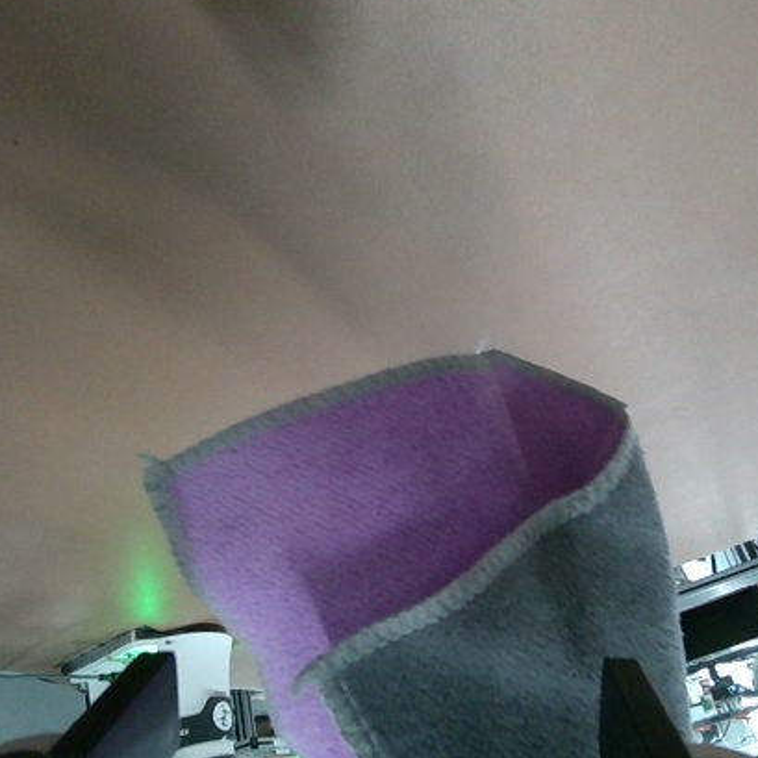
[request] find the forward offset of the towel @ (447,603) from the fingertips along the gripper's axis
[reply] 0.012 m.
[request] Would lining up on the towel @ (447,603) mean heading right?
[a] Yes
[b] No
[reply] [a]
